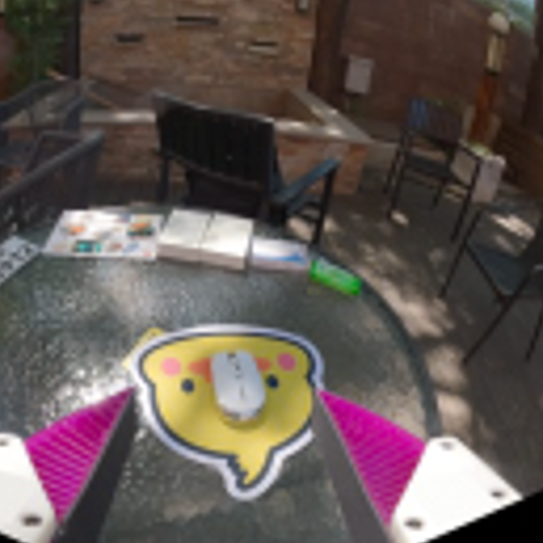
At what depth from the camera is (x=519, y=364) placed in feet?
5.16

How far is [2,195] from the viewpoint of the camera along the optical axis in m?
0.67

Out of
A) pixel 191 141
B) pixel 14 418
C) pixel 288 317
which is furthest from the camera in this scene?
pixel 191 141

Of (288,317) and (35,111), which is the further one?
(35,111)

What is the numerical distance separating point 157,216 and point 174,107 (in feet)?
1.81

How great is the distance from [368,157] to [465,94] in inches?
102.53

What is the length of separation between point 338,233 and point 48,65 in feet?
10.50

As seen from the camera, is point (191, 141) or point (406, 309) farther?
point (406, 309)

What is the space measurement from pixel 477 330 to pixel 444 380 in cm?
49.0

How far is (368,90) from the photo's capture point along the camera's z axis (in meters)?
4.08

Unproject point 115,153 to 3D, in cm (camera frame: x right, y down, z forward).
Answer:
(-102.9, -79.5, 222.6)

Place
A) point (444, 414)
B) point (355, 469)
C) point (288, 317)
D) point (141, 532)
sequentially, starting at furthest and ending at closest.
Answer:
point (444, 414) → point (288, 317) → point (141, 532) → point (355, 469)

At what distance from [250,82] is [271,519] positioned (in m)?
4.19

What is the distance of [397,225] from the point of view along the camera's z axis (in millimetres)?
2495

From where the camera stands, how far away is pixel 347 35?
370.4cm

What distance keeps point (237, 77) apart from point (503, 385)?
12.515ft

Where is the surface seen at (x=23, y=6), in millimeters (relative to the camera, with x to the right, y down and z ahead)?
(-2186, -2467, 2092)

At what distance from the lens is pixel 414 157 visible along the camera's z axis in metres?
2.48

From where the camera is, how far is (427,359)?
1.52m

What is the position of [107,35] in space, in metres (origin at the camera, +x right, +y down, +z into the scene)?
(-1.685, -2.552, 3.071)

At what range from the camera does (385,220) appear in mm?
2497

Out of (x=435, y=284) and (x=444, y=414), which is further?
(x=435, y=284)

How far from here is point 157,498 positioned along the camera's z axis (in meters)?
0.30
